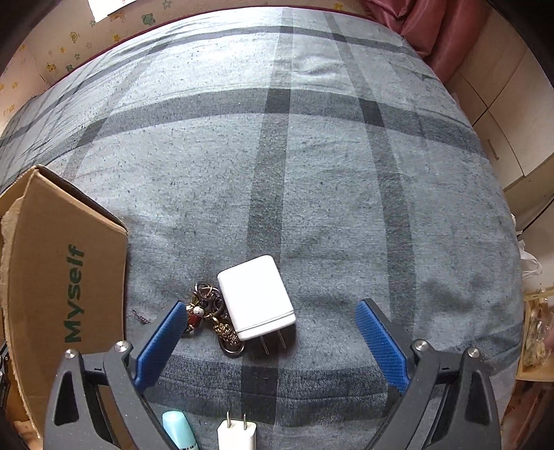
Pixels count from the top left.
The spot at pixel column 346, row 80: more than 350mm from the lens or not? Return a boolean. false
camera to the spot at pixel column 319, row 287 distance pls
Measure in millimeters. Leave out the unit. 152
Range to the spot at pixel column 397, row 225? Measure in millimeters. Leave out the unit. 164
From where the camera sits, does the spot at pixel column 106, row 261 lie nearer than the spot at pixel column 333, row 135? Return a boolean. true
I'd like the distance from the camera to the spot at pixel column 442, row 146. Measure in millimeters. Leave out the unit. 193
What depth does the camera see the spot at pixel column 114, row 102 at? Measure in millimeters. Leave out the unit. 237
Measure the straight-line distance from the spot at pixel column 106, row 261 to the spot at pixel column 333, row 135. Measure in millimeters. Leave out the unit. 238
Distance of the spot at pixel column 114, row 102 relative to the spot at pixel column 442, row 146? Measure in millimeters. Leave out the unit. 517
